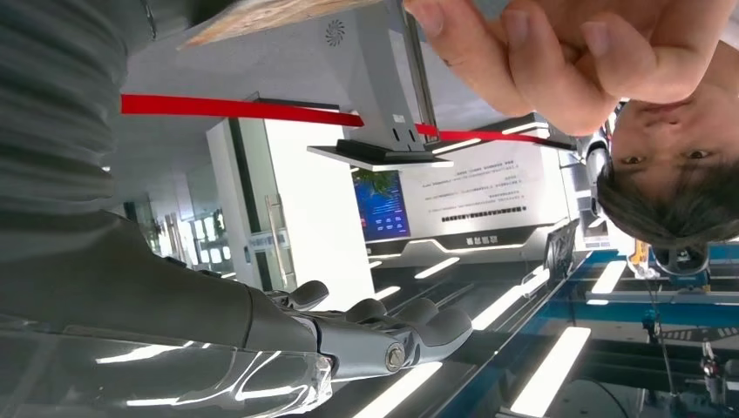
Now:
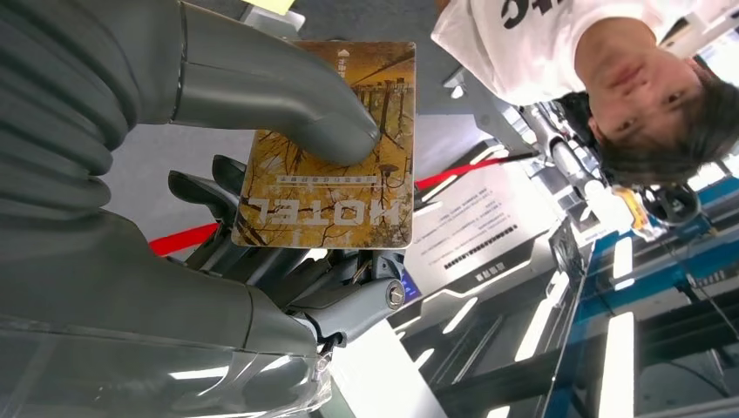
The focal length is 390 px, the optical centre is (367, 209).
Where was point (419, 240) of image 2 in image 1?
[428, 185]
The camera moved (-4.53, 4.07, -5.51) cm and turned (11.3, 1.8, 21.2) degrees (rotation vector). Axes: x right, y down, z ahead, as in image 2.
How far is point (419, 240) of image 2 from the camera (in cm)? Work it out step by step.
In image 1: (428, 185)
Lens distortion: small
With the camera's turn undone = (428, 185) rotated by (-11.3, -1.8, -21.2) degrees = (417, 242)
Disparity in x = 417 − 419 = -2 px, too small to triangulate
Depth ≈ 863.0 cm
